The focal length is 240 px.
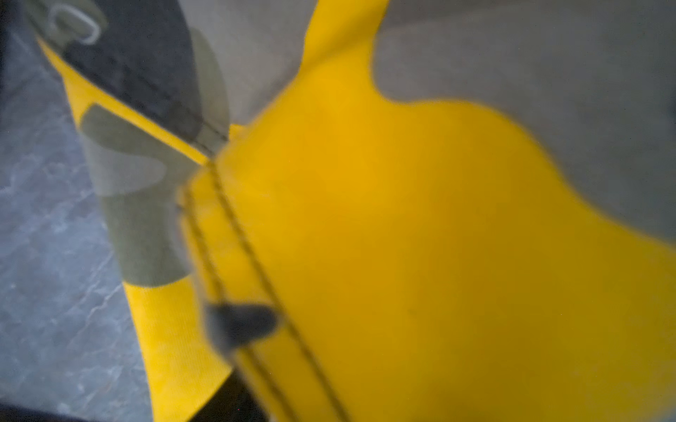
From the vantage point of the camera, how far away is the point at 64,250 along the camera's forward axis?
3.70 inches

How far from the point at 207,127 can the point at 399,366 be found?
0.091 meters

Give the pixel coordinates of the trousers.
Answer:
(402, 238)

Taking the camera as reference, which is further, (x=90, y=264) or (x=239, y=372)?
(x=90, y=264)

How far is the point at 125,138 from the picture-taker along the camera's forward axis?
0.079 metres

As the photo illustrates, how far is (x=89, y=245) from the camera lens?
9.3cm

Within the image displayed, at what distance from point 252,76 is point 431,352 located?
9.5cm

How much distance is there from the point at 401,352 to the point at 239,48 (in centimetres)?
9.8

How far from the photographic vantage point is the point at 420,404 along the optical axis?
2.57 inches

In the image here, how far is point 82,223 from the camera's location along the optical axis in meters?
0.092

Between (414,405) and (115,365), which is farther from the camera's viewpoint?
(115,365)

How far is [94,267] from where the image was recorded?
95 millimetres

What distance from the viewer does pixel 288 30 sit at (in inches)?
2.97

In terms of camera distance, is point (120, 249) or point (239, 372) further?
point (120, 249)

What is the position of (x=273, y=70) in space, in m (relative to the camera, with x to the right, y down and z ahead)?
(-0.022, -0.041, 0.078)

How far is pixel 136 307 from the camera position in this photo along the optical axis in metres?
0.094

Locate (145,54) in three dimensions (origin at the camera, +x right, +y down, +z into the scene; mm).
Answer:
(-61, -44, 74)

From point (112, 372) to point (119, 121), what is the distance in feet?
0.333
